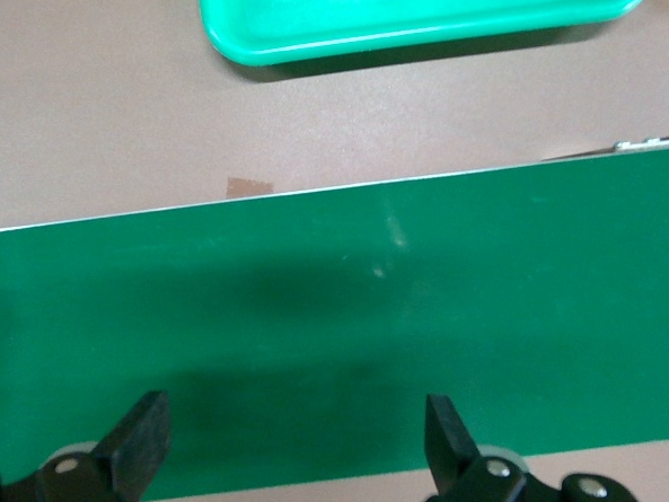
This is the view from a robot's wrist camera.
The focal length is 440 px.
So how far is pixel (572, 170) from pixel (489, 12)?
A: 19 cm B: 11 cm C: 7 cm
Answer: B
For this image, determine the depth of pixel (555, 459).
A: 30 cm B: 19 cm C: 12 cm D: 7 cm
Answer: A
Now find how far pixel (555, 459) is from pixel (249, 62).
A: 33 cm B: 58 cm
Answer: A
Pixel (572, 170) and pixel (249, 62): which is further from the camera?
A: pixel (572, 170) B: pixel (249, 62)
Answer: B
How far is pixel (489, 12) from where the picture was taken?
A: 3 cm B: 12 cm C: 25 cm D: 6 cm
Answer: C
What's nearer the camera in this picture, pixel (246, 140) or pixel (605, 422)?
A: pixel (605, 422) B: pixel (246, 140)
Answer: A
